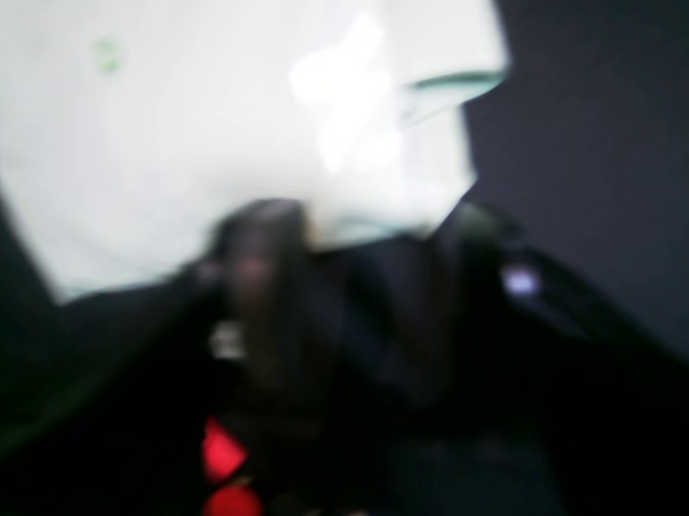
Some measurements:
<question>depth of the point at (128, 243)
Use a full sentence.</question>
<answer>The distance between the lens and the point at (128, 243) is 214 mm.</answer>
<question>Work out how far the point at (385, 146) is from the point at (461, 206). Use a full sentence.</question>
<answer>The distance from the point at (385, 146) to the point at (461, 206) is 35 mm.</answer>
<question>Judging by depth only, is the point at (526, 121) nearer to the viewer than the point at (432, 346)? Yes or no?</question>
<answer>Yes</answer>
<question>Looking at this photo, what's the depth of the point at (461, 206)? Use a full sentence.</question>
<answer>The camera is separated from the point at (461, 206) by 155 mm.</answer>
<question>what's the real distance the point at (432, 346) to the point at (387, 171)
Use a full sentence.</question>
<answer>The straight-line distance between the point at (432, 346) and the point at (387, 171) is 69 mm.</answer>
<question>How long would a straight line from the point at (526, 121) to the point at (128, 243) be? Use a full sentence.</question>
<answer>The point at (128, 243) lies at a distance from the point at (526, 121) of about 181 mm.</answer>
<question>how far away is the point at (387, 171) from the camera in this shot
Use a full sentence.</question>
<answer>The camera is separated from the point at (387, 171) by 162 mm.</answer>
